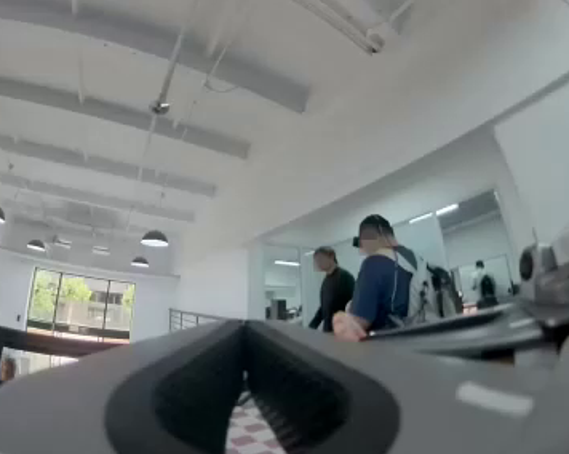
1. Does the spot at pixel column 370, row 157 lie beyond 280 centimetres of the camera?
Nope
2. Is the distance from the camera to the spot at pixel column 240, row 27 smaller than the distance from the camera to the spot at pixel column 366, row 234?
Nope
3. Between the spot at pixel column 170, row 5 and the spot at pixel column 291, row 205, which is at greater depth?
The spot at pixel column 291, row 205
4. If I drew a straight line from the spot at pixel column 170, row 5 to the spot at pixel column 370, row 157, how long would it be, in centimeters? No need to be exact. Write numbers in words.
Two hundred forty-one centimetres
